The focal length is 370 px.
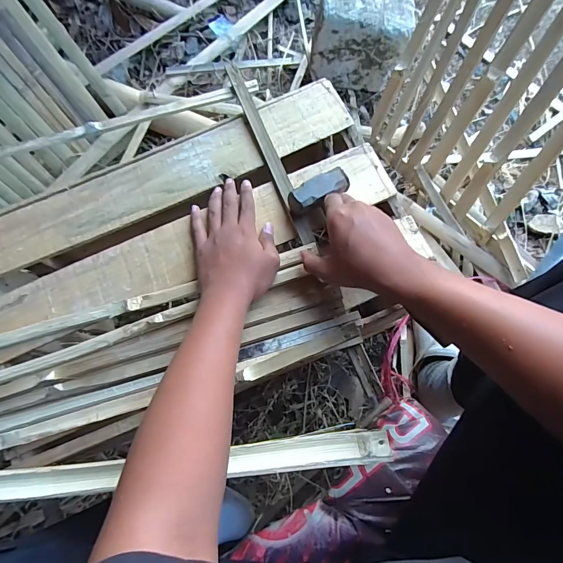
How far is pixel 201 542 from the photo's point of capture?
26.0 centimetres

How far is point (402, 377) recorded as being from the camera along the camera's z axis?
749mm

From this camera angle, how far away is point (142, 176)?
0.557 m

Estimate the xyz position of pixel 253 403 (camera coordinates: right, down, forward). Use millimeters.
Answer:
(-56, 250, 755)

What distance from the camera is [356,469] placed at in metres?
0.523

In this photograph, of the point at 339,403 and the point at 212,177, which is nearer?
the point at 212,177

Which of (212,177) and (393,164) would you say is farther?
(393,164)

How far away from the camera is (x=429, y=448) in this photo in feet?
1.722

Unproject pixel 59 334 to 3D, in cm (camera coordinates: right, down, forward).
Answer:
(-29.6, 7.1, 50.6)

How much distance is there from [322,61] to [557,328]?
0.785m

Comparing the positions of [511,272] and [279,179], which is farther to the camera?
[511,272]

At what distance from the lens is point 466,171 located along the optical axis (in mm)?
750

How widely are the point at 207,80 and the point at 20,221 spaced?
24.96 inches

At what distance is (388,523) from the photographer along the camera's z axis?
478 millimetres

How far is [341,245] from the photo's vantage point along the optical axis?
0.393 m

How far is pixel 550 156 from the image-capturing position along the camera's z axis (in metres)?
0.602

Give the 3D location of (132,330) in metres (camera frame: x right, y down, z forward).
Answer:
(-0.192, 0.064, 0.485)

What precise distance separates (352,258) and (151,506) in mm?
276

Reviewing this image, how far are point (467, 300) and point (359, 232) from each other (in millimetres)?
126

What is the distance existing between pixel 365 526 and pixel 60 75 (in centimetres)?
98.8

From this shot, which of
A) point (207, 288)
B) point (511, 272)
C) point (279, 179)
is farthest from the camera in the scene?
point (511, 272)

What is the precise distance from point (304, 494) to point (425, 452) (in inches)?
10.86

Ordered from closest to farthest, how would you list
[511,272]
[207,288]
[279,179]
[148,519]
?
[148,519] < [207,288] < [279,179] < [511,272]
